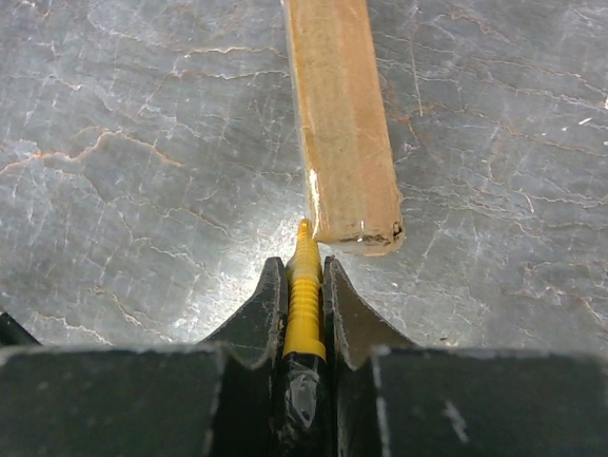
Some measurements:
Would you say pixel (12, 46) is behind pixel (509, 259), depth-wise, from the camera's view? Answer yes or no. -> Yes.
Would you say pixel (149, 59) is behind pixel (526, 73), depth-wise, from the camera's view? Answer yes or no. -> Yes.
So how far away from us is pixel (426, 2) in this picture in meters? Digits only. -> 0.287
Straight-line distance, pixel (149, 59) to pixel (509, 259) in meters? Digits only. -> 0.311
